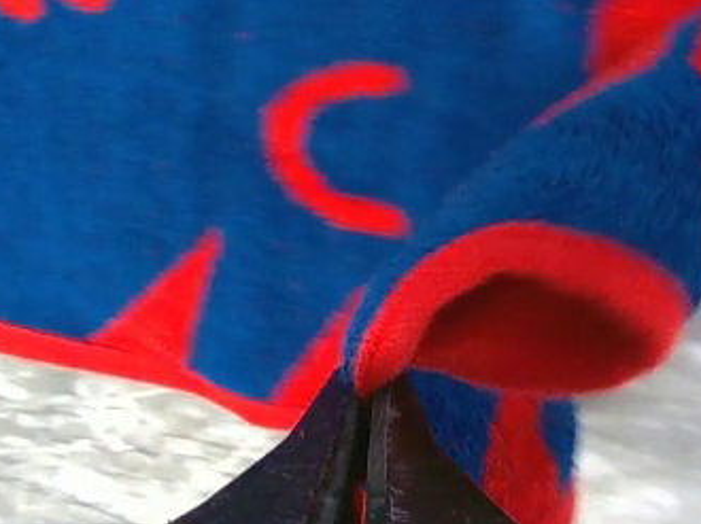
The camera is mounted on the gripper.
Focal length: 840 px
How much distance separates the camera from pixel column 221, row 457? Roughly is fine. 0.24 m
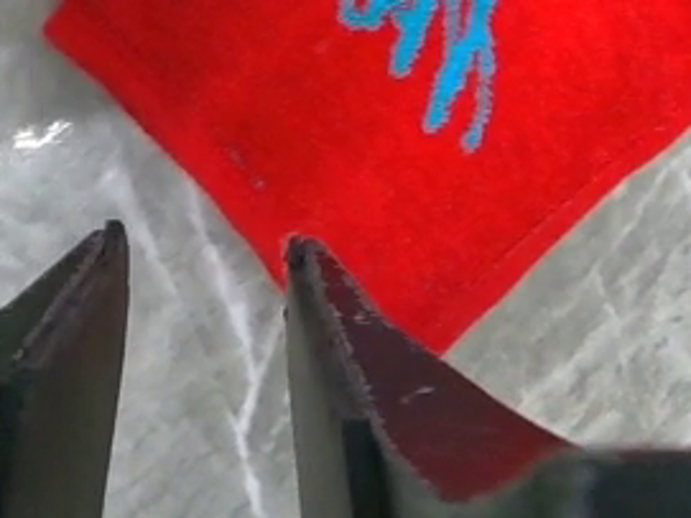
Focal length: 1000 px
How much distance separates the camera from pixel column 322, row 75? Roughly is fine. 0.20 m
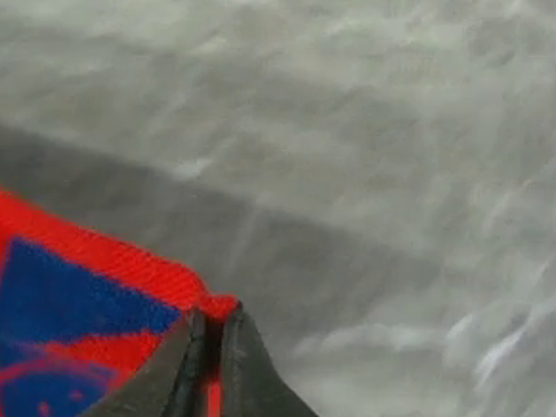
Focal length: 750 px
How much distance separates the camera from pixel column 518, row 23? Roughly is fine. 0.24 m
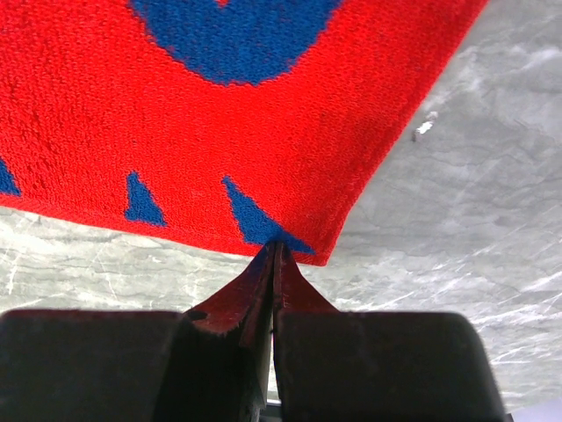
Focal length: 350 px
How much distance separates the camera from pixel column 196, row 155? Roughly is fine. 0.12 m
